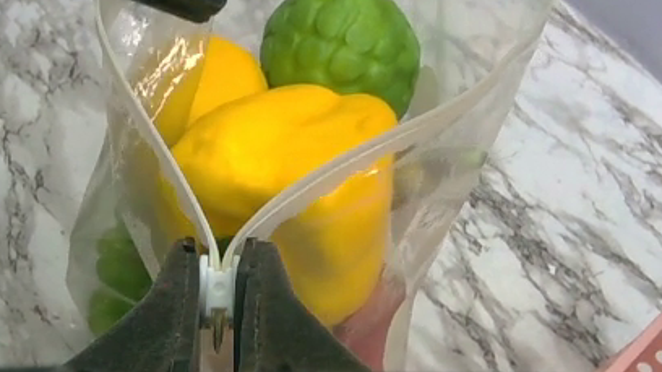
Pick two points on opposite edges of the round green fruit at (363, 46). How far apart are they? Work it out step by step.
True size: about 6.4 cm
Edge pixels: (267, 24), (420, 60)
Apparent size = sqrt((420 - 267)^2 + (60 - 24)^2) = 157 px
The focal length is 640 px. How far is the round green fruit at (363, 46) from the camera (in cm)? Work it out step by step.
Distance from the camera = focal length * true size / apparent size = 640 * 6.4 / 157 = 26.1 cm
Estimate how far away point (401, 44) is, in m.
0.26
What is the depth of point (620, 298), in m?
0.44
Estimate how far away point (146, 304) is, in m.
0.10
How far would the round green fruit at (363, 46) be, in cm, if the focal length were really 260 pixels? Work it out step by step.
Distance from the camera = focal length * true size / apparent size = 260 * 6.4 / 157 = 10.6 cm
